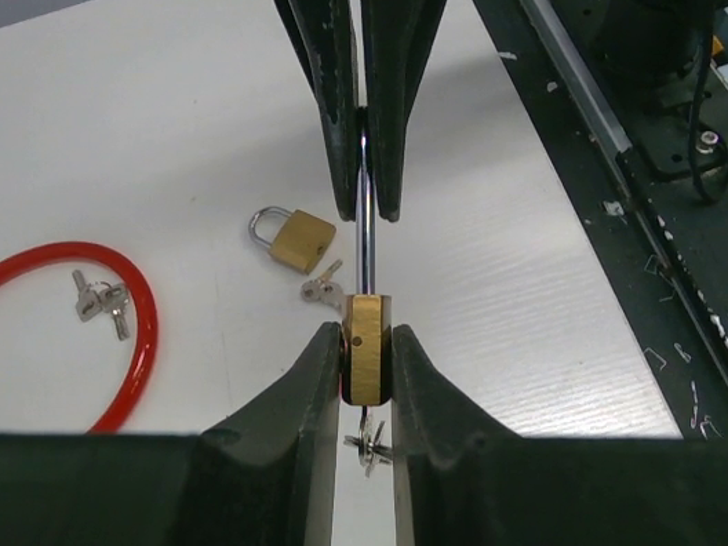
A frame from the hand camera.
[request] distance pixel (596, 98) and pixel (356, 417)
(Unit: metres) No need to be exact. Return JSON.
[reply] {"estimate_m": 0.27}
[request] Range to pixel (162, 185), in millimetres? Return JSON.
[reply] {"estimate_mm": 403}
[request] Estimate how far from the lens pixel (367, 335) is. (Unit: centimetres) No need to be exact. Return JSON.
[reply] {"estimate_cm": 13}
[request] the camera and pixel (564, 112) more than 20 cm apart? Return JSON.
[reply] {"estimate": true}
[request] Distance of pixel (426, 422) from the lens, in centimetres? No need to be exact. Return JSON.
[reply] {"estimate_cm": 8}
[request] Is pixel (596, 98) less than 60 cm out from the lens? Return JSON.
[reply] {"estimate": true}
